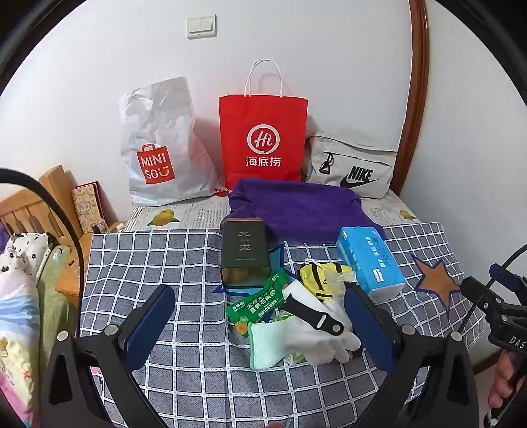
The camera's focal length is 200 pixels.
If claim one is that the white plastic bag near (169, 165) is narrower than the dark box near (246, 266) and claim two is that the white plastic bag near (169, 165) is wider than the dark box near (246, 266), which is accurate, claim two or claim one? claim two
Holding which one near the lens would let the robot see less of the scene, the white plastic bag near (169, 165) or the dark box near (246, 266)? the white plastic bag
